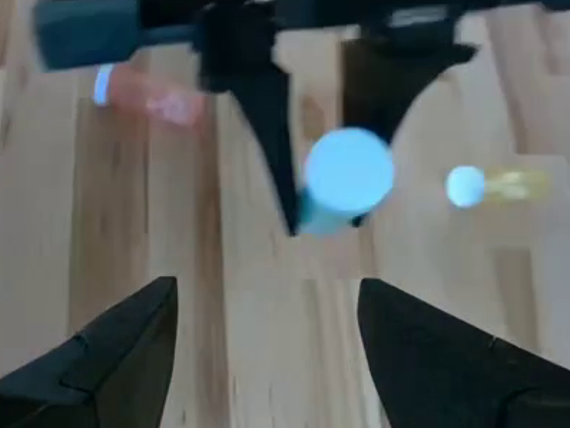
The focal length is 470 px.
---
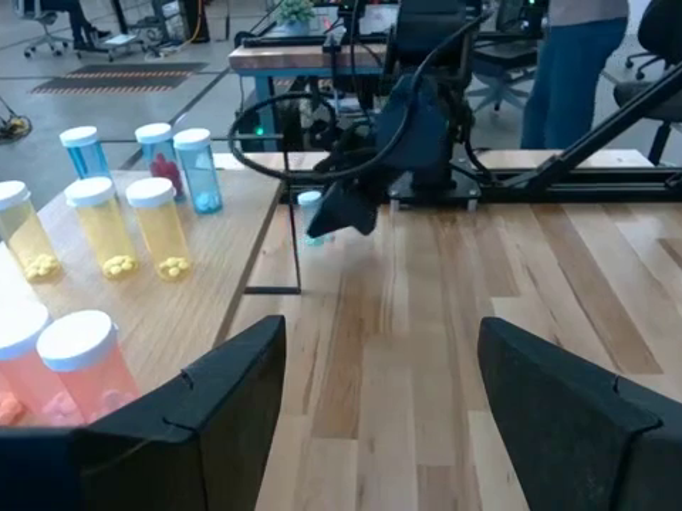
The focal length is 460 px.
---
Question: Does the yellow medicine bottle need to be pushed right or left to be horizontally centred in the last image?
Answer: Right.

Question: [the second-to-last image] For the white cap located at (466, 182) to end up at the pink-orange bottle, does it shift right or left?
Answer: Left.

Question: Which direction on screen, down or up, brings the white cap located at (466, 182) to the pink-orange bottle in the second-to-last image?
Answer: Up.

